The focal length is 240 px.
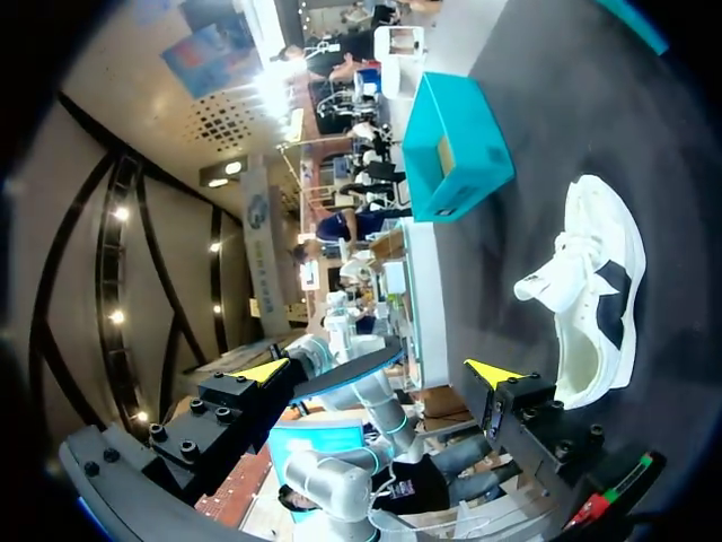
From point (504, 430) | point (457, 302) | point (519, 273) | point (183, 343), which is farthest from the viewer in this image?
point (183, 343)

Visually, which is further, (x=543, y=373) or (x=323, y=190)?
(x=323, y=190)

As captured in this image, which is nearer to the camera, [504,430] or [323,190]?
[504,430]

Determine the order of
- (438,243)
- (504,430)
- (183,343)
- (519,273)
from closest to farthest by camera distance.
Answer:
(504,430) < (519,273) < (438,243) < (183,343)

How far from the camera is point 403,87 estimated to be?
149.0cm

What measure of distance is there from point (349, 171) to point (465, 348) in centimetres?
629.3

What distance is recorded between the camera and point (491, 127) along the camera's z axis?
39.4cm

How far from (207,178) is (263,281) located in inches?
147.11

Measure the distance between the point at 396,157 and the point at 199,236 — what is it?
18.790 feet

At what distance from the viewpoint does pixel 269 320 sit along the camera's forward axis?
270.74 inches

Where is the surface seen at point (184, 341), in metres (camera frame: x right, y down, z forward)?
(-4.982, 1.648, 4.488)

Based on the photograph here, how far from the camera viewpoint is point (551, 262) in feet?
0.665

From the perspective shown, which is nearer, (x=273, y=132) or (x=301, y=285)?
(x=273, y=132)

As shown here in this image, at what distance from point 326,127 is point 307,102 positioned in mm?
1003

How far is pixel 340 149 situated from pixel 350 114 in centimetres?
107.8

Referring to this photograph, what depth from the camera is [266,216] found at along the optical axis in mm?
6212

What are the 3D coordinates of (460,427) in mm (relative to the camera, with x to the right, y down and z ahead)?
(601, 1070, 1382)

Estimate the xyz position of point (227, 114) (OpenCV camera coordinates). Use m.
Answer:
(-3.746, -4.088, 3.998)

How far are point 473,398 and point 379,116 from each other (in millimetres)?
6228

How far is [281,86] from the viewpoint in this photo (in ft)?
12.662

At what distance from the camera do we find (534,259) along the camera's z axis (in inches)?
15.12

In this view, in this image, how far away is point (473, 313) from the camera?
2.247ft

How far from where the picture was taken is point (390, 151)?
4328 mm
